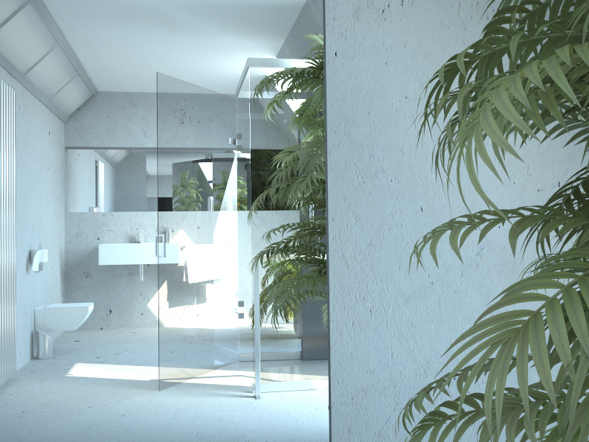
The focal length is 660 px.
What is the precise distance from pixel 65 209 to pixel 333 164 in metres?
0.77

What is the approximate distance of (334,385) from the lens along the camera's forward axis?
1935mm

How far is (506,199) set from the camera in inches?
80.0

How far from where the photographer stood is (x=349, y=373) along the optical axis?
194cm

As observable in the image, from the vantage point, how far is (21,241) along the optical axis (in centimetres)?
181

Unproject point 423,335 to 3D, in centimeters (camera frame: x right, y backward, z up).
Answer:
(39, -198, -34)

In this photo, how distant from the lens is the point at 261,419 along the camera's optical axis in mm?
1914

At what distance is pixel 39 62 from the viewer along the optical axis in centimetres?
183

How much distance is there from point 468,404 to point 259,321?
93cm

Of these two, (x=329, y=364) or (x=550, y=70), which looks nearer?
(x=550, y=70)

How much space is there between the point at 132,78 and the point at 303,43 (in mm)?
510

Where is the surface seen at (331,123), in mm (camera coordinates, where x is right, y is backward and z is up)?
(109, -1944, 287)

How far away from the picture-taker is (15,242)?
5.93 ft

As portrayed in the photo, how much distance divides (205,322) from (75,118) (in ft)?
2.23

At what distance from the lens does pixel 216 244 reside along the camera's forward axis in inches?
74.7

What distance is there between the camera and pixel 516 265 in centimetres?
204

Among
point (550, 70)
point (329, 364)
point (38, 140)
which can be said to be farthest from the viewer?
point (329, 364)

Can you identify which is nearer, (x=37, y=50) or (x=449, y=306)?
(x=37, y=50)

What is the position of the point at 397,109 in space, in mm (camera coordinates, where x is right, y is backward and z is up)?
(310, -1979, 337)

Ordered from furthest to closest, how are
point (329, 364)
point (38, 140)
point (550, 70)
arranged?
point (329, 364) → point (38, 140) → point (550, 70)

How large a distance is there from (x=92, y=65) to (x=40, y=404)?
944 mm

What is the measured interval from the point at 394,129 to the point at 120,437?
1182mm
